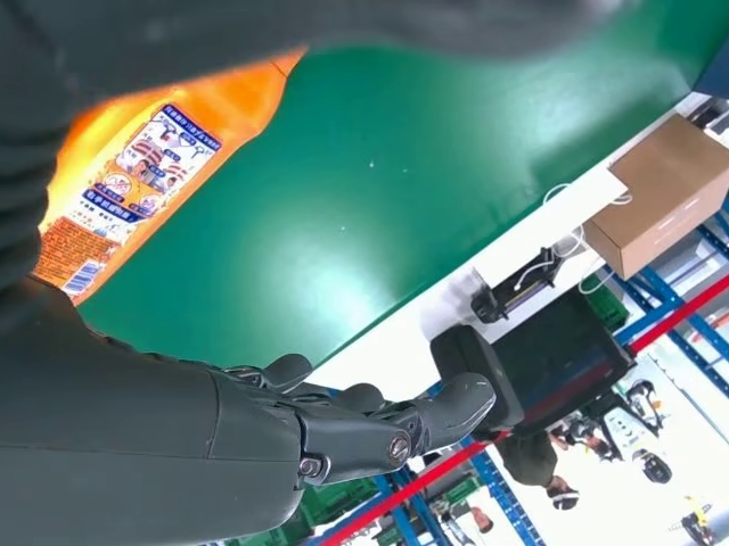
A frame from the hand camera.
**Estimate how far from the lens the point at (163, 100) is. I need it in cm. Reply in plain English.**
Close to 28.4 centimeters.

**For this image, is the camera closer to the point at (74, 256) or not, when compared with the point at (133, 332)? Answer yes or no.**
yes

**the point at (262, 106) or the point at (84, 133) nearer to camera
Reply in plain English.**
It's the point at (84, 133).

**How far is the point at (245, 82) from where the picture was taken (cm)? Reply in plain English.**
It's 30.2 centimeters away.

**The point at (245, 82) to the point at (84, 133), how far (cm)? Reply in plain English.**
They're about 9.6 centimeters apart.

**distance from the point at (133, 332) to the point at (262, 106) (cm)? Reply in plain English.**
Best guess: 31.3 centimeters.

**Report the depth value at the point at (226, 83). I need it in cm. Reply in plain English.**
Roughly 29.7 centimeters from the viewpoint.

